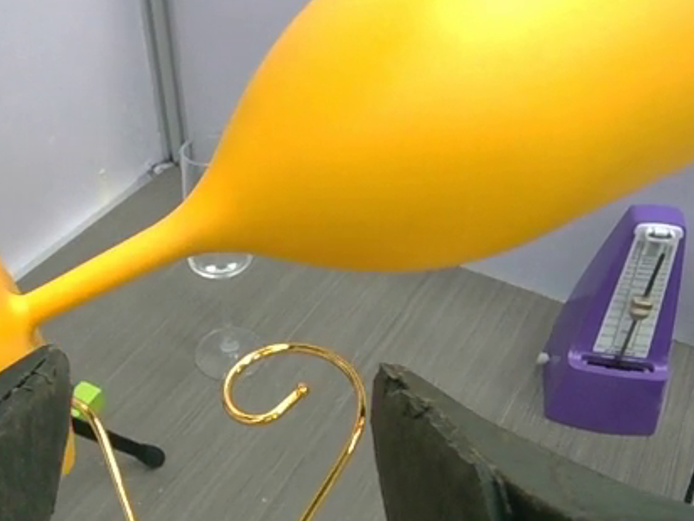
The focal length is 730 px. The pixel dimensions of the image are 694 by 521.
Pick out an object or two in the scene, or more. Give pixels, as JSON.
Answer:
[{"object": "glass", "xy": [477, 100]}, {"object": "gold curl", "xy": [295, 348]}]

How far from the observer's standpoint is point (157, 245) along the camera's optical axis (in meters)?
0.165

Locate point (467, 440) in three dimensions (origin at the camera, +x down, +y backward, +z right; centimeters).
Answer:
(2.4, -10.1, 1.6)

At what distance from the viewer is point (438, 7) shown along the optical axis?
150 mm

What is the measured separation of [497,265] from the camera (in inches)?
33.59

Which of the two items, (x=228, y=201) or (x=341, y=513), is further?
(x=341, y=513)

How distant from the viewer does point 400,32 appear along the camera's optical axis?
150 mm

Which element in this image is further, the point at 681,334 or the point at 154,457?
the point at 681,334

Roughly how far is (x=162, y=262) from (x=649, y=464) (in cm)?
61.0

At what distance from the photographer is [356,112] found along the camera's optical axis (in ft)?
0.496

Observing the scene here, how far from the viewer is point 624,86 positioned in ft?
0.514

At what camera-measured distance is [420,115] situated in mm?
151

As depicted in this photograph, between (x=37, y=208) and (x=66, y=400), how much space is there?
0.780 m

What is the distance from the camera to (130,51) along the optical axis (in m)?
0.918

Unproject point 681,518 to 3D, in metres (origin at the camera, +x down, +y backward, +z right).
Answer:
(0.024, -0.073, 0.031)

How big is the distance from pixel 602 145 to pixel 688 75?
2.1 cm

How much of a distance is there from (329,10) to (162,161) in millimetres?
917

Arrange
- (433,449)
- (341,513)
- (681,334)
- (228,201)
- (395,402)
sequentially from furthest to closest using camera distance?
(681,334), (341,513), (228,201), (395,402), (433,449)
